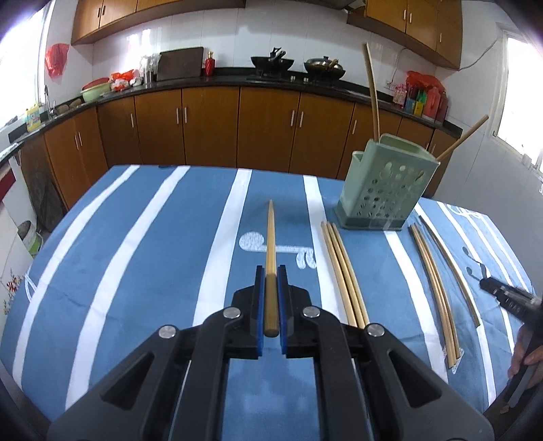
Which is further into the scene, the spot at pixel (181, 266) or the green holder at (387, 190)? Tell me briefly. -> The green holder at (387, 190), I'd say.
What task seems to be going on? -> Putting wooden sticks into a green holder
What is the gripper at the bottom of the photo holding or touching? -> It appears to be holding a thin wooden stick.
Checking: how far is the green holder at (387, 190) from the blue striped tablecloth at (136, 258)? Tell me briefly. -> That's roughly 35.6 centimetres.
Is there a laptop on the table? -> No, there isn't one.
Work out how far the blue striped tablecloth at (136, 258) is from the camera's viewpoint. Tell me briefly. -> Estimated at 22.5 centimetres.
